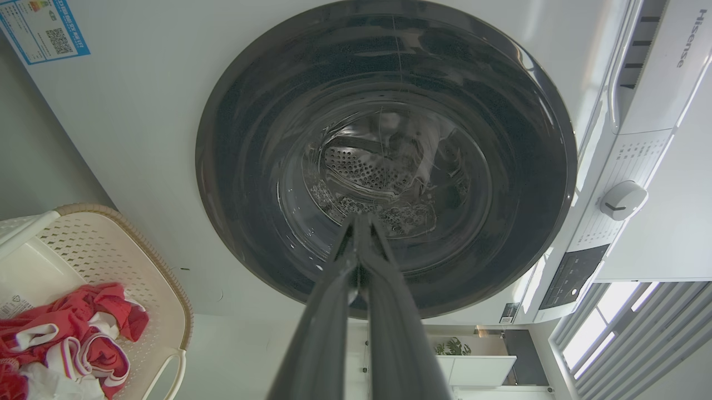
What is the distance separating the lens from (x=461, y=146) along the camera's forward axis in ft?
1.072

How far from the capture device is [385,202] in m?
0.418

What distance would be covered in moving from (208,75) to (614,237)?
567mm

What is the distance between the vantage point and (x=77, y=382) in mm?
319

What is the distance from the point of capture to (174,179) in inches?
15.16

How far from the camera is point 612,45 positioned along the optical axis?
235 millimetres

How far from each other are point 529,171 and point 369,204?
0.215 m

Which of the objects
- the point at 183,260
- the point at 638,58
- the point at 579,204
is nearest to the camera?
the point at 638,58

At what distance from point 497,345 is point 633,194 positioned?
2185 millimetres

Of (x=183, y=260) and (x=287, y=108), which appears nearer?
(x=287, y=108)

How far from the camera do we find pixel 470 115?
0.287 m

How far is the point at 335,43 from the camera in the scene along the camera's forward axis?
9.67 inches

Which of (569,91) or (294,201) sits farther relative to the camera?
(294,201)

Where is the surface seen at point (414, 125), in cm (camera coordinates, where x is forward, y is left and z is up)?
(32.9, -7.0, 10.6)

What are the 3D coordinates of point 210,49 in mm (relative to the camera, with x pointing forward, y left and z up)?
(275, 152, 170)

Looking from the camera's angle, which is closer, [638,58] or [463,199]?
[638,58]

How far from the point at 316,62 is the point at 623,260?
55.5cm

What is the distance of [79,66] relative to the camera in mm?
302

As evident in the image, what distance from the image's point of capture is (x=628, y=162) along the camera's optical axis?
309 millimetres

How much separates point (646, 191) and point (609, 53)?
0.651ft

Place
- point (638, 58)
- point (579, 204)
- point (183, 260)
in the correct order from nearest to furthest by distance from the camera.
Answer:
point (638, 58) → point (579, 204) → point (183, 260)

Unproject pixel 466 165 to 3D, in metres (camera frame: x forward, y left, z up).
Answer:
(0.346, -0.139, 0.060)

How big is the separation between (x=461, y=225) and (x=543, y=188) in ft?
0.390
